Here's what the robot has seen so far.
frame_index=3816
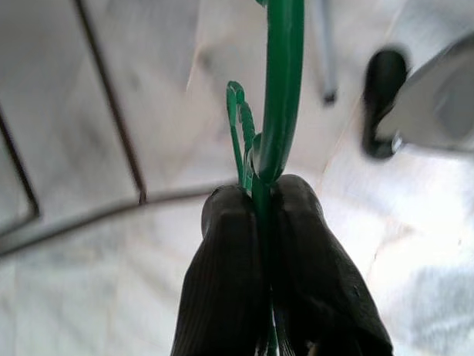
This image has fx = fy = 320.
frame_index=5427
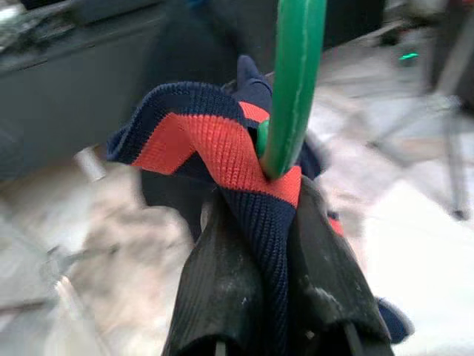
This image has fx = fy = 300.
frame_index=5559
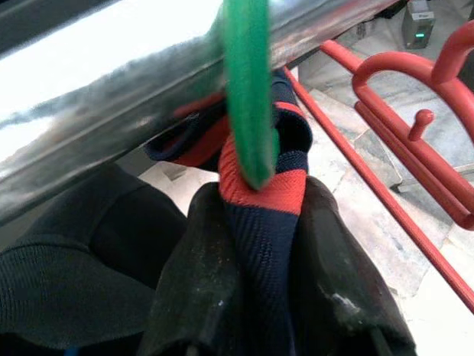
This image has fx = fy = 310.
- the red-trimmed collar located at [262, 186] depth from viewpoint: 2.5in
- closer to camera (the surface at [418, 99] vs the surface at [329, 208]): the surface at [329, 208]
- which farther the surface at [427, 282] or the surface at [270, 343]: the surface at [427, 282]
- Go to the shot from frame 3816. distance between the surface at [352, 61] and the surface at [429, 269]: 16.9in
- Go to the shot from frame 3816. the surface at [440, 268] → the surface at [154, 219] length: 24.4in
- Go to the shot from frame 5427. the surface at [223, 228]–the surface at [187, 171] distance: 0.9in
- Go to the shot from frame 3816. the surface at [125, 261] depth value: 31.9in
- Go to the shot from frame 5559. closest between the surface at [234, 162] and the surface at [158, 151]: the surface at [234, 162]
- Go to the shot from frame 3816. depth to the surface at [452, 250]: 23.1in
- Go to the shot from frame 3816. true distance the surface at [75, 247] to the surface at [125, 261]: 6.0in
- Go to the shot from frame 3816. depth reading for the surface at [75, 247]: 33.2in
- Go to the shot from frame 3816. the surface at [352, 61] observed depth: 21.7in
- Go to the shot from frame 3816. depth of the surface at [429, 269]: 23.9in
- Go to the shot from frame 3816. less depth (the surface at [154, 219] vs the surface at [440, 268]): the surface at [440, 268]
